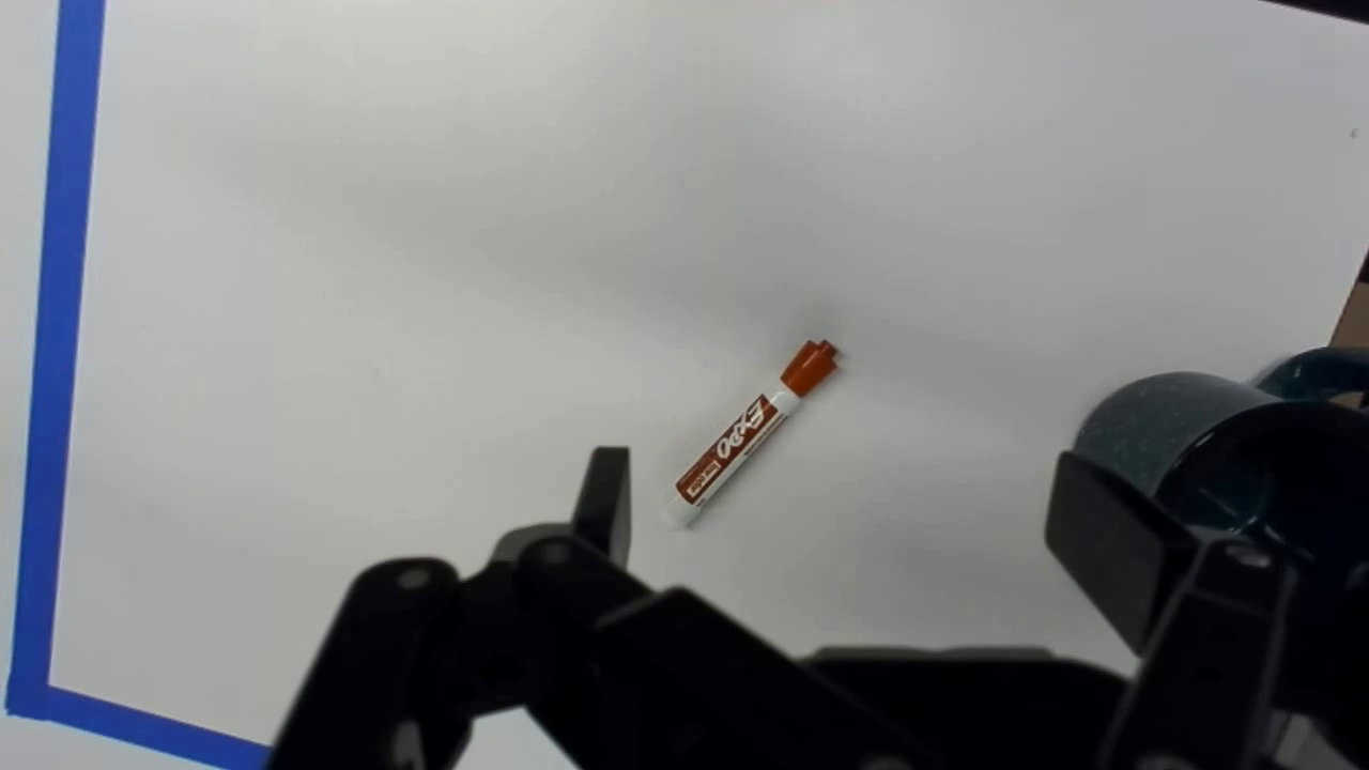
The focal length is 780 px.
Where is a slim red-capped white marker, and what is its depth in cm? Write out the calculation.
Location: (810, 367)
Opposite edges: (666, 520), (830, 344)
Span in the image = sqrt((830 - 666)**2 + (520 - 344)**2) = 241 px
Actual span ~ 12.1 cm
Distance = focal length * actual span / span in the image = 780 * 12.1 / 241 = 39.2 cm
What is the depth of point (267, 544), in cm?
43.6
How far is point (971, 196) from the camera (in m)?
0.368
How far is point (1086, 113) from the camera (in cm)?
35.7
